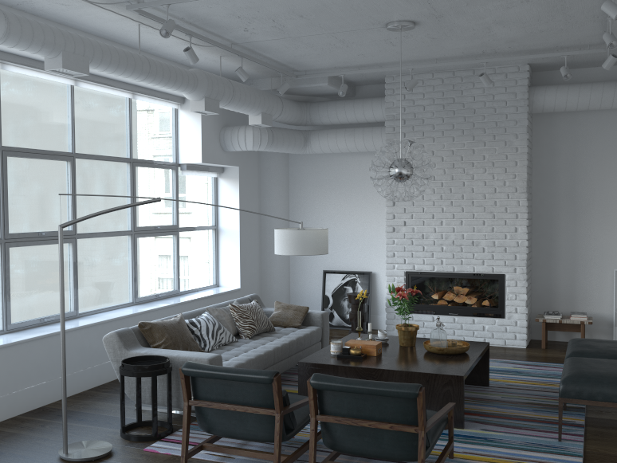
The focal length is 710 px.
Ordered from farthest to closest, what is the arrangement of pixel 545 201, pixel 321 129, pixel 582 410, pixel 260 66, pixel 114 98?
pixel 114 98, pixel 321 129, pixel 545 201, pixel 260 66, pixel 582 410

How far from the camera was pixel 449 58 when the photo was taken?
769 cm

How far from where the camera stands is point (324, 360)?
5.68m

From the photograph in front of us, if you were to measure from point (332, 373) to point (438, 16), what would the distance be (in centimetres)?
308

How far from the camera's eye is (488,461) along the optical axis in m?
4.53

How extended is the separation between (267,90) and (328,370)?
14.3ft

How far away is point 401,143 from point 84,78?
3.04m

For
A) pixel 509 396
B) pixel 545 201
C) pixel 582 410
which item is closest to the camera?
pixel 582 410

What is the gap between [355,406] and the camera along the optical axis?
395cm

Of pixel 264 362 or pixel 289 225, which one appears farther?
pixel 289 225

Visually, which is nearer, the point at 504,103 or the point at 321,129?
the point at 504,103

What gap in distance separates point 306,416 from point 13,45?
3.15 meters

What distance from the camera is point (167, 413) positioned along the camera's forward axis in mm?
5212

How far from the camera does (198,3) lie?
5.47 meters

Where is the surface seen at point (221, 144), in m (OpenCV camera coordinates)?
(-1.07, -1.06, 8.62)

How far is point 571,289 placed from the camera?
8.49m

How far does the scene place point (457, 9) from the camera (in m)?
5.78

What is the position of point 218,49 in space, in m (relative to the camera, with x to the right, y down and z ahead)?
(-0.91, -1.83, 7.06)

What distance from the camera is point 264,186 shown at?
9634 millimetres

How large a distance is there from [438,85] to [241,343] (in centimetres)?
401

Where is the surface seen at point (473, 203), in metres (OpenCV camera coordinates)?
(1.93, -0.32, 8.30)

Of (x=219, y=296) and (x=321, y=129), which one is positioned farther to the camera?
(x=321, y=129)

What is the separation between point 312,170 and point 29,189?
14.9m
